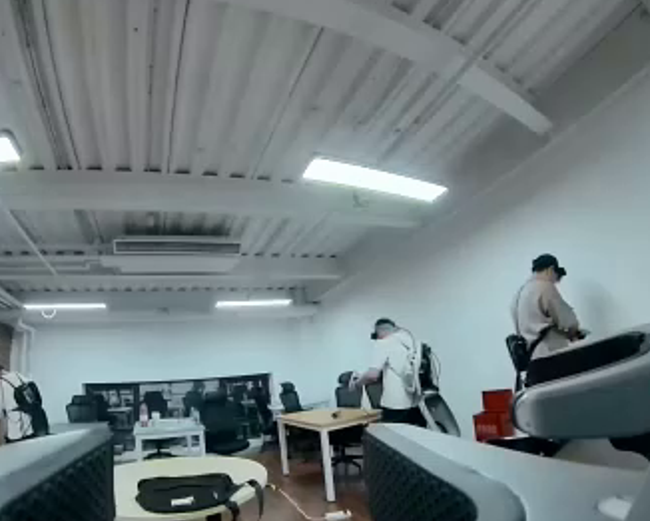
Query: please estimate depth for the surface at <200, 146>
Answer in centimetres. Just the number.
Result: 217
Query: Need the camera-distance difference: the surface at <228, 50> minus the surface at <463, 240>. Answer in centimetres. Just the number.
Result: -160
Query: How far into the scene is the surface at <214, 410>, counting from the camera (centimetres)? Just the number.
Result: 358
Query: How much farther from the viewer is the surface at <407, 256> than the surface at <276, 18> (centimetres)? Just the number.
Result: 238
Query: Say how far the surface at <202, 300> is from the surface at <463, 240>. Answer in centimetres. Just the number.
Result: 420
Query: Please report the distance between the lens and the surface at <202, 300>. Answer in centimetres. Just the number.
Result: 503
